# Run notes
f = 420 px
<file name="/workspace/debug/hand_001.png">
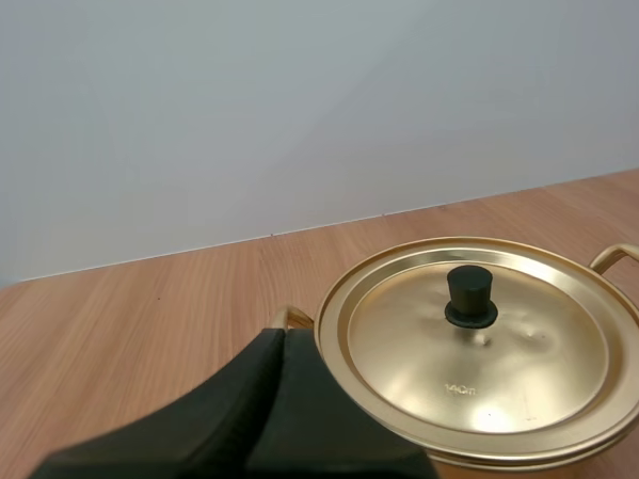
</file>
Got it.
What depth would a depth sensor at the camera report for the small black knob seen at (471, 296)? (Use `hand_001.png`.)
Roughly 20.0 cm.
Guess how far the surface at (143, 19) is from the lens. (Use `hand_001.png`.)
Looks like 37.9 cm.
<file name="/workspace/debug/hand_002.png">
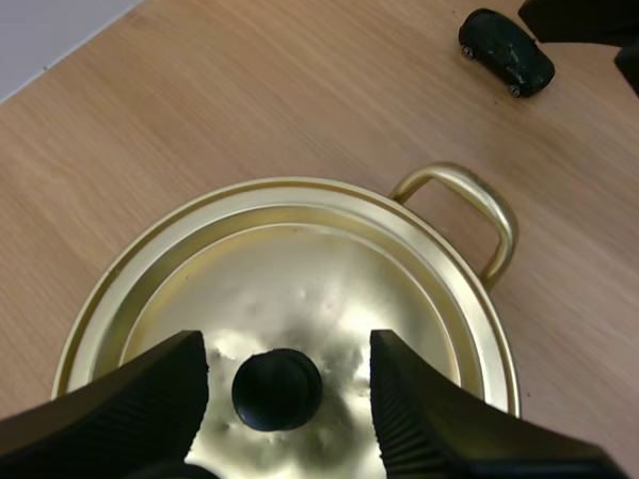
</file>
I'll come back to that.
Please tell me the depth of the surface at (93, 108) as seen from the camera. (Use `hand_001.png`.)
Somewhere near 41.1 cm.
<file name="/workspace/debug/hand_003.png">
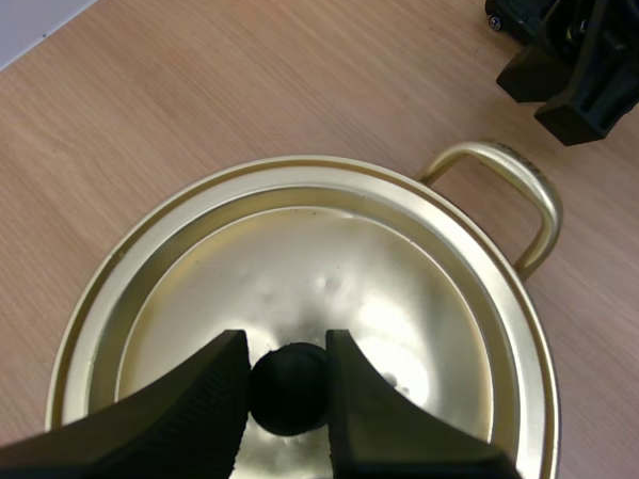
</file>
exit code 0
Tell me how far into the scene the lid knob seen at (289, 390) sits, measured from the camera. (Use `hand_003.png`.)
I'd say 12.0 cm.
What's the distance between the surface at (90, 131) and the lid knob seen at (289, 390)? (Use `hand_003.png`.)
About 22.2 cm apart.
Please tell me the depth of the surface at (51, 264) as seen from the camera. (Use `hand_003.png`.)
It's 23.7 cm away.
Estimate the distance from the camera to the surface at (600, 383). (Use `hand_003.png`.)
It's 19.8 cm away.
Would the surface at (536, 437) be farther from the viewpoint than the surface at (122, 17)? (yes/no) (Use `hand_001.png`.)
No.
